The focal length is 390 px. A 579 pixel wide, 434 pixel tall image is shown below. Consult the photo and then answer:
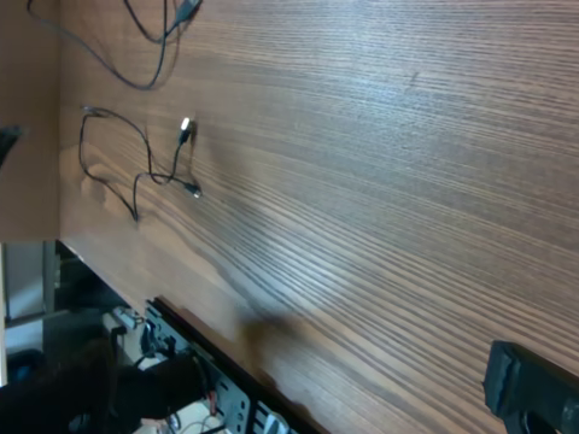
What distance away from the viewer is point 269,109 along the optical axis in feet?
1.325

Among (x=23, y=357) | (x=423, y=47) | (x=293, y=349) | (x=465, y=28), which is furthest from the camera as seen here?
(x=23, y=357)

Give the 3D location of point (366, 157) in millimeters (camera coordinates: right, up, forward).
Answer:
(66, 52, 335)

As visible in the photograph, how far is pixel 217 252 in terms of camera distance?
490 mm

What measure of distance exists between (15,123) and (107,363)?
82.4 cm

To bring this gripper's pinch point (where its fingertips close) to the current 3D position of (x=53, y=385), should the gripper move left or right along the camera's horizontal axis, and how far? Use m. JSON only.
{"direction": "left", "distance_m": 0.048}

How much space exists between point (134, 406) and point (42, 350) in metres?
2.550

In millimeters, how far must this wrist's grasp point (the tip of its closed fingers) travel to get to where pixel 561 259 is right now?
230

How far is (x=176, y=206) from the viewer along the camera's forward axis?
54.2 cm

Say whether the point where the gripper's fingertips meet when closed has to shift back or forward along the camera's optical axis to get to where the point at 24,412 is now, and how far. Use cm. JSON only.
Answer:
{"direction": "back", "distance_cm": 2.8}

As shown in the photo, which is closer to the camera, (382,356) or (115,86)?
(382,356)

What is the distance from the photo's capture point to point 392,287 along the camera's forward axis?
1.089 ft

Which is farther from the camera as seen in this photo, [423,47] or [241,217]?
[241,217]

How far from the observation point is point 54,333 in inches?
98.01

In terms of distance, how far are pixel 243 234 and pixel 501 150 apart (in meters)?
0.284

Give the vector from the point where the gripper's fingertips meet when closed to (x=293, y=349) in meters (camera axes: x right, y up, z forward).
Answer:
(0.001, -0.107, 0.326)

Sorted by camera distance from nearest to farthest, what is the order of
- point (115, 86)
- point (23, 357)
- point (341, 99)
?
point (341, 99)
point (115, 86)
point (23, 357)

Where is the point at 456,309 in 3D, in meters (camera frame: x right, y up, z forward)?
(0.129, -0.071, 0.296)

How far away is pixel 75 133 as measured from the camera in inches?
29.19

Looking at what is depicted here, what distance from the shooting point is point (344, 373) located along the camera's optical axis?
378 millimetres

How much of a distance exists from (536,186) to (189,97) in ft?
1.301

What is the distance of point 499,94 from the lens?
25.9cm

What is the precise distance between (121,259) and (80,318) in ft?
7.365

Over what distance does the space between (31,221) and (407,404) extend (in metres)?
0.806

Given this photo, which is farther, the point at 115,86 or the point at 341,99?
the point at 115,86

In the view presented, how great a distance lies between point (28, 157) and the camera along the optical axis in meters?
0.775

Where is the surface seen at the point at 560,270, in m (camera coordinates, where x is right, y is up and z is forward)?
(0.178, -0.035, 0.247)
